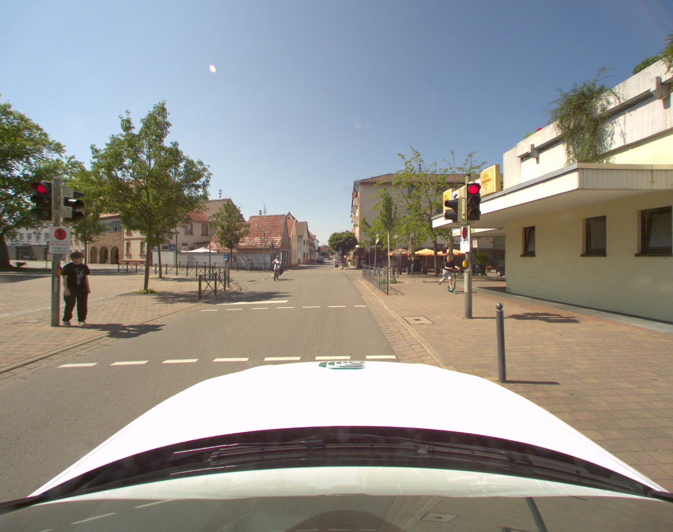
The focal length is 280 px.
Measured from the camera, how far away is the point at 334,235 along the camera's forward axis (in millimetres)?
38024

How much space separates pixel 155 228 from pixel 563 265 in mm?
15117

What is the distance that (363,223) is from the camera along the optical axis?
35966 mm

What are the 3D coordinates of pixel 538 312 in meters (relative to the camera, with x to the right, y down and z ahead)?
(4.85, 1.08, 6.88)

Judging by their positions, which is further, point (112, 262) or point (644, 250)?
point (112, 262)

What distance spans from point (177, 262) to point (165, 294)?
28602 millimetres

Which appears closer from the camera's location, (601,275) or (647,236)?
(647,236)

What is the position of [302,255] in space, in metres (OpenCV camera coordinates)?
(-6.96, -2.08, 56.83)

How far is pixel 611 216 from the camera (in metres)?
6.86

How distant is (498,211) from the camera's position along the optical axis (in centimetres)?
858

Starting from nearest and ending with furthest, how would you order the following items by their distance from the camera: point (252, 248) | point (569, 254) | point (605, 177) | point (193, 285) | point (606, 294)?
point (605, 177), point (606, 294), point (569, 254), point (193, 285), point (252, 248)

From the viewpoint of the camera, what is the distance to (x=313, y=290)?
13.0 metres

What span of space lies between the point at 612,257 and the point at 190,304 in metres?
12.0

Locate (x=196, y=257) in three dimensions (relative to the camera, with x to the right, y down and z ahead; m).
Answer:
(-17.93, -1.14, 36.36)

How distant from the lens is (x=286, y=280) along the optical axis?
19822mm

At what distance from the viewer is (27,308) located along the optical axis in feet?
28.1

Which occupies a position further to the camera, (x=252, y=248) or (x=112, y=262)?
(x=112, y=262)

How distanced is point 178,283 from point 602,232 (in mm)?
19567

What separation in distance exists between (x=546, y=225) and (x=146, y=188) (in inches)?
587

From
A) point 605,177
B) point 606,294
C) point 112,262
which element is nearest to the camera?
point 605,177

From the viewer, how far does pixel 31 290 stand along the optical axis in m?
13.0

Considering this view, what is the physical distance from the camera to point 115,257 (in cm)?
4544

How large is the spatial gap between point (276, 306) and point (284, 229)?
106 feet
